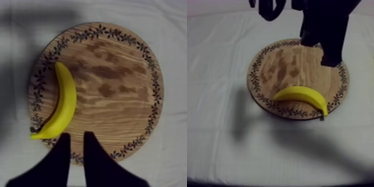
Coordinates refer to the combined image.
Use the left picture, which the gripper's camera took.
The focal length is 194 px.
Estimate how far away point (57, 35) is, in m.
0.35
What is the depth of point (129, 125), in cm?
41.8
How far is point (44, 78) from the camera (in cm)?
34.6
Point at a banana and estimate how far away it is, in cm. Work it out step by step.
Position in the image: (63, 102)
Opposite edges: (45, 139), (70, 73)
Size in pixels = sqrt((70 - 45)^2 + (139 - 73)^2) = 71 px
Real size ≈ 12.7 cm
Distance = focal length * real size / size in pixels = 194 * 12.7 / 71 = 34.7 cm
